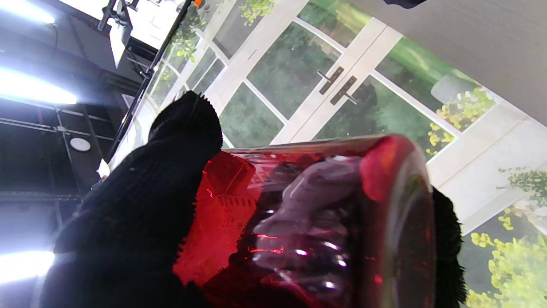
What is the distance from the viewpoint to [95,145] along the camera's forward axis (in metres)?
2.95

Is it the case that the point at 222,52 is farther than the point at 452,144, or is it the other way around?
the point at 222,52

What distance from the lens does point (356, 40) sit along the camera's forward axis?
0.56 m

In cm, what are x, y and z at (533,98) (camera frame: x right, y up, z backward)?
(35.9, 7.7, -34.5)

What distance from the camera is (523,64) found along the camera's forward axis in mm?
309

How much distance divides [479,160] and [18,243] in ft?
9.22

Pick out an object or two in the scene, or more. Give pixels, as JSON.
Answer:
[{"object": "red bottle", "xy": [320, 226]}]

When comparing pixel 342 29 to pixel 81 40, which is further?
pixel 81 40

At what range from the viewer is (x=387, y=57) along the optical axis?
1.714 feet

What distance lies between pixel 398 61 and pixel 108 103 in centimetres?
421.1

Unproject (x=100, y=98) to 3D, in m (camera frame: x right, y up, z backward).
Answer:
(-2.588, 0.824, -3.564)

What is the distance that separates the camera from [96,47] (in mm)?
3998

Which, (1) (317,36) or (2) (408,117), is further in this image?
(1) (317,36)

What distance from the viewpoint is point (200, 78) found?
2.875 feet

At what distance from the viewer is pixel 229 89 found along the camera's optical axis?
77.9 cm

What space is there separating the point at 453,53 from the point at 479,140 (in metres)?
0.15

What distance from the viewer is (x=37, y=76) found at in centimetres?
302.3

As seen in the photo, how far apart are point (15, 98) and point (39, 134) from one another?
27.54 inches
